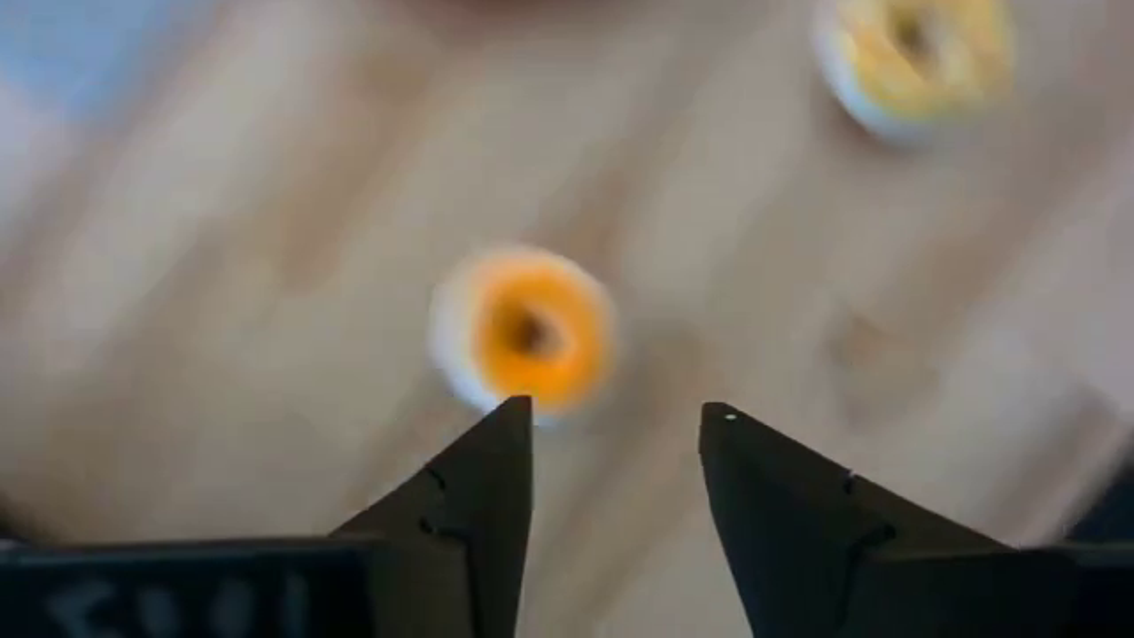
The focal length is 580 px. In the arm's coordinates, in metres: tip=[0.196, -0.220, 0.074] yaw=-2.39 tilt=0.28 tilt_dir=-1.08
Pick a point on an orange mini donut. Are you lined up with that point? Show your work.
Orange mini donut: at (521, 330)
Where the gripper would land: (587, 366)
Offset right in the picture ≈ -0.021 m
Offset up in the picture ≈ 0.011 m
Picture right, in the arm's axes = (cos(yaw), sin(yaw)) = (cos(-2.39), sin(-2.39)) = (-0.731, -0.683)
Picture up, in the arm's axes = (-sin(yaw), cos(yaw)) = (0.683, -0.731)
Move = offset right × picture right + offset up × picture up = -0.021 × (-0.731, -0.683) + 0.011 × (0.683, -0.731) = (0.023, 0.006) m
Target = tip + move = (0.196, -0.220) + (0.023, 0.006) = (0.219, -0.214) m
Length of the move = √(0.023² + 0.006²) = 0.024 m
Lined up (within 0.02 m)? 0.024 ≥ 0.02, so no
